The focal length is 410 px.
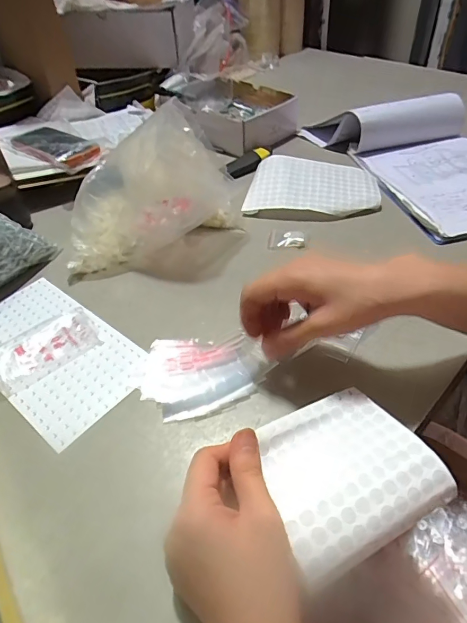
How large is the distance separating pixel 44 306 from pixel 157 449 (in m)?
0.247

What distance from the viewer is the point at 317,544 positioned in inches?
10.05

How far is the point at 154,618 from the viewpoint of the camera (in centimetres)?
27.2

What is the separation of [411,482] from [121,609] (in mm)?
215

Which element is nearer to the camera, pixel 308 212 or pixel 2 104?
pixel 308 212

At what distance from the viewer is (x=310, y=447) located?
1.018 ft

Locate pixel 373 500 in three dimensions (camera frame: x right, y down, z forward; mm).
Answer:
(96, 128, 277)

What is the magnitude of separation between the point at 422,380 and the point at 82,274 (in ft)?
1.382

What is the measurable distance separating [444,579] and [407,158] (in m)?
0.607

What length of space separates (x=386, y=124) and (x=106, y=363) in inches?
23.50

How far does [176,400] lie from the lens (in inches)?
15.21

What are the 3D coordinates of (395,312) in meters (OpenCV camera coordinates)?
(0.127, 0.001, 0.317)

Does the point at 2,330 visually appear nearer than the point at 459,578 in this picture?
No

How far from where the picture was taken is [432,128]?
0.719 meters

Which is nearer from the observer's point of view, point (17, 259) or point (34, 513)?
point (34, 513)

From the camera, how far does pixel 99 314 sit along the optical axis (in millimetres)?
483

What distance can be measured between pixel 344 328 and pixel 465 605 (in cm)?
25.8

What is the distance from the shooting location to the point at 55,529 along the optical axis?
314mm

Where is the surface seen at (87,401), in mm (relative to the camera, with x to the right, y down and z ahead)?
(-143, 88, 401)

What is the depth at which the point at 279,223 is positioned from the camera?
594mm

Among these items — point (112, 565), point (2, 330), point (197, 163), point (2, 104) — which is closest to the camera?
point (112, 565)

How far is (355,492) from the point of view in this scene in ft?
0.922

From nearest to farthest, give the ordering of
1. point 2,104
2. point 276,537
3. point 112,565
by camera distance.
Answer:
point 276,537 < point 112,565 < point 2,104
